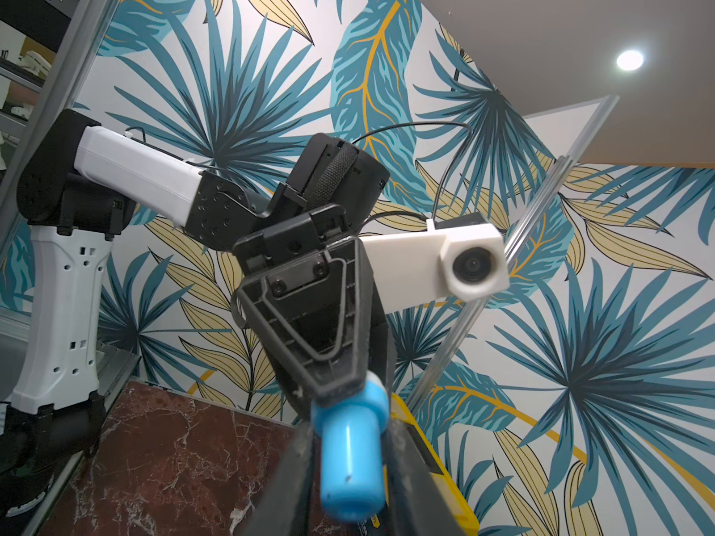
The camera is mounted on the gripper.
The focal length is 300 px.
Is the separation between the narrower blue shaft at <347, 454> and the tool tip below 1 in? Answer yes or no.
Yes

